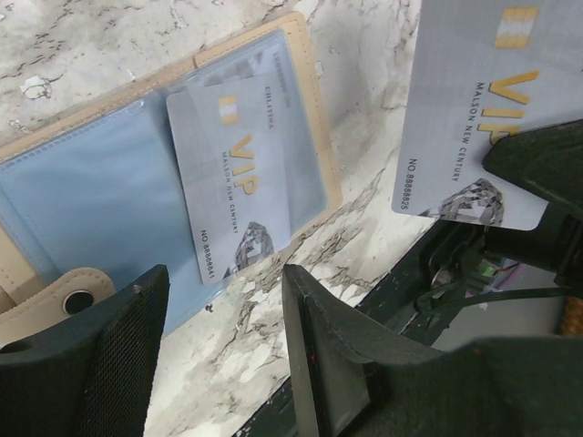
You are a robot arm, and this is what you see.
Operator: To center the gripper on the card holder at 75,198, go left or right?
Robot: left
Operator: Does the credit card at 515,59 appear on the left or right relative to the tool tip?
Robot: right
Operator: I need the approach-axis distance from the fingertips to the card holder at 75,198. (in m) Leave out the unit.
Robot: 0.016
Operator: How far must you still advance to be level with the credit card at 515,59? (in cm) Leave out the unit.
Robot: 3.3
